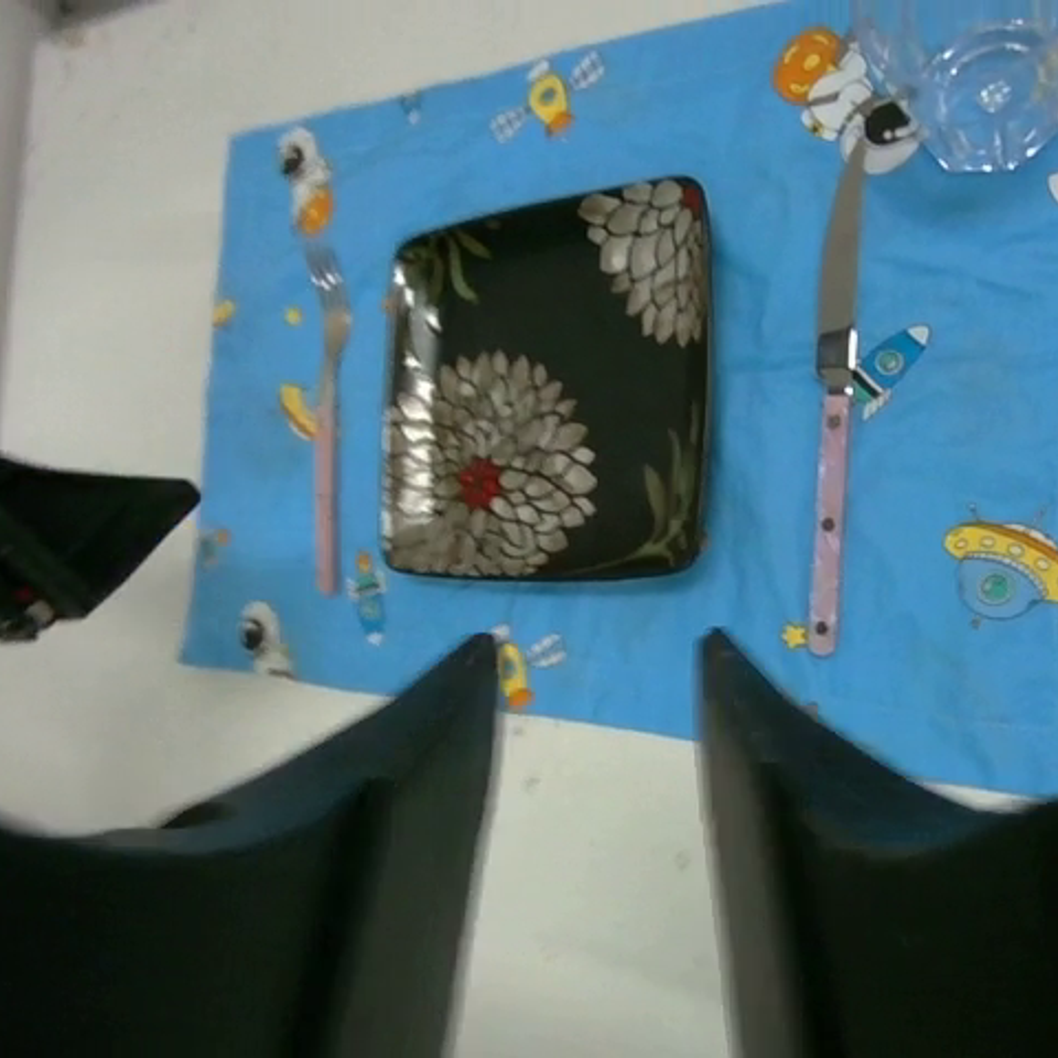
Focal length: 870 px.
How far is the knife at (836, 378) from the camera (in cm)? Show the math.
True size ≈ 22.2 cm
Edges: (826, 656), (844, 167)
Size in the image = √((844 - 826)² + (656 - 167)²) = 489 px
Depth = focal length · true size / size in the image = 870 · 22.2 / 489 = 39.5 cm
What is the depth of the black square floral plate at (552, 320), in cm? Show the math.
True size ≈ 19.0 cm
Edges: (546, 203), (546, 578)
Size in the image = 578 - 203 = 375 px
Depth = focal length · true size / size in the image = 870 · 19.0 / 375 = 44.1 cm
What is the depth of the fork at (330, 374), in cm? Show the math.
True size ≈ 21.3 cm
Edges: (326, 247), (338, 588)
Size in the image = √((338 - 326)² + (588 - 247)²) = 341 px
Depth = focal length · true size / size in the image = 870 · 21.3 / 341 = 54.3 cm
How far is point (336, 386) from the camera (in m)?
0.527
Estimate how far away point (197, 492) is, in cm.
41.1
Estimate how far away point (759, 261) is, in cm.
41.1
